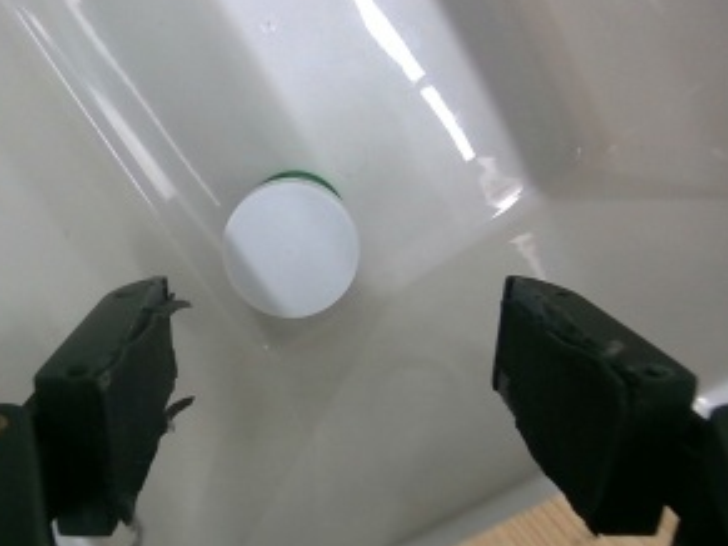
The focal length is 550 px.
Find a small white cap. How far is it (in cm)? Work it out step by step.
Pixel: (291, 249)
Opposite edges: (252, 191), (329, 306)
Apparent span = sqrt((329 - 252)^2 + (306 - 191)^2) = 138 px
Actual span: about 4.0 cm
Depth = focal length * actual span / apparent span = 550 * 4.0 / 138 = 15.9 cm
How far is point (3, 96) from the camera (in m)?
0.168
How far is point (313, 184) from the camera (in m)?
0.159
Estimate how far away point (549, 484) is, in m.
0.082
